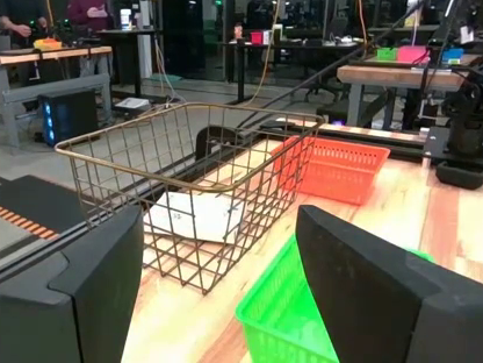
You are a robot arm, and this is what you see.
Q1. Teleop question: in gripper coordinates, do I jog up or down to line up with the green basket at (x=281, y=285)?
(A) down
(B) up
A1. A

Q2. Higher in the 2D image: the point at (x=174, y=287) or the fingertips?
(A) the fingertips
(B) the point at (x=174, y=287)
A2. A

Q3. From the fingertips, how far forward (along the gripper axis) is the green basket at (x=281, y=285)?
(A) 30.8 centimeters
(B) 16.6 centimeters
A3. B

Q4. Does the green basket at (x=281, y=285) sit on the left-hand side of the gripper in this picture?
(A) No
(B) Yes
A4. A

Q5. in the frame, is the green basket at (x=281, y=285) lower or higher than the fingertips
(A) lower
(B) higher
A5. A

